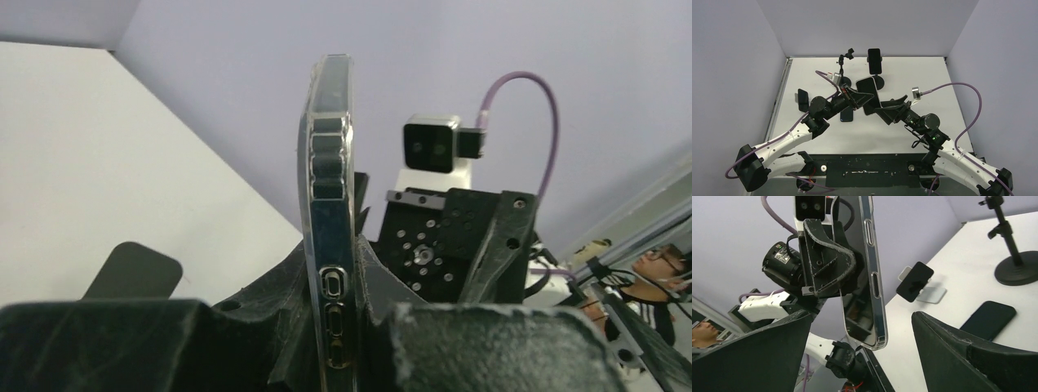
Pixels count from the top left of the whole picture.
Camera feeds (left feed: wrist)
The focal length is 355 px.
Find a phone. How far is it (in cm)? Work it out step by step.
Location: (330, 245)
Edge pixels: (303, 224), (354, 222)
Apparent span = sqrt((354 - 303)^2 + (224 - 222)^2) = 51 px
Real span: about 1.1 cm
Depth = focal length * real span / apparent span = 355 * 1.1 / 51 = 7.7 cm
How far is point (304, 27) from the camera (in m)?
0.684
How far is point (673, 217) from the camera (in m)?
0.625
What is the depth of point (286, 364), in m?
0.064
